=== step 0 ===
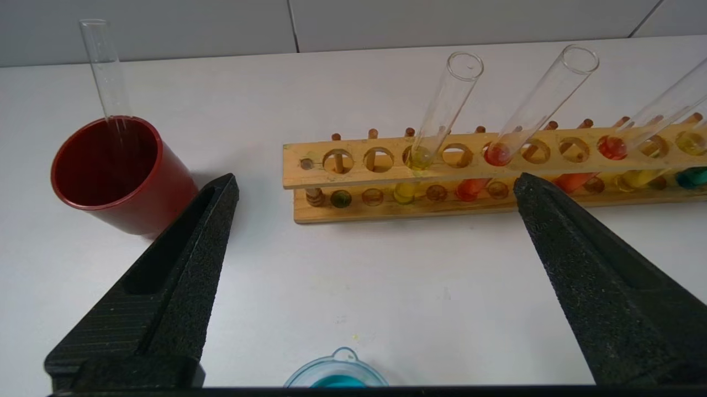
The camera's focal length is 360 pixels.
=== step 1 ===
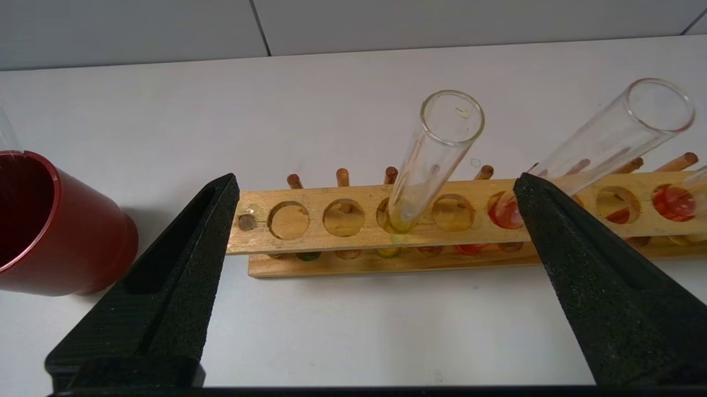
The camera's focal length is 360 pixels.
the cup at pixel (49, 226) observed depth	20 centimetres
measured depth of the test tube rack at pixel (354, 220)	20 centimetres
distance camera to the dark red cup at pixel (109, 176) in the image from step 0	31 centimetres
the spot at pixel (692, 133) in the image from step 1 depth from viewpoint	31 centimetres
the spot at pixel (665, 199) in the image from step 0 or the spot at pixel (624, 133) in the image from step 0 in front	The spot at pixel (624, 133) in the image from step 0
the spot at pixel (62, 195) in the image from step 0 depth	26 centimetres
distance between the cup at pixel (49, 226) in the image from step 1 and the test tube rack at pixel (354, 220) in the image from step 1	17 centimetres
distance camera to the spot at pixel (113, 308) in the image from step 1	7 centimetres
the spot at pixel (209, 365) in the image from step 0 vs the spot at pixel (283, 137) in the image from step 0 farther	The spot at pixel (283, 137) in the image from step 0
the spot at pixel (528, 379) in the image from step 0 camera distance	28 centimetres
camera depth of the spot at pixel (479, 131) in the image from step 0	29 centimetres
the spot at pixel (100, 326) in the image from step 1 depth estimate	7 centimetres
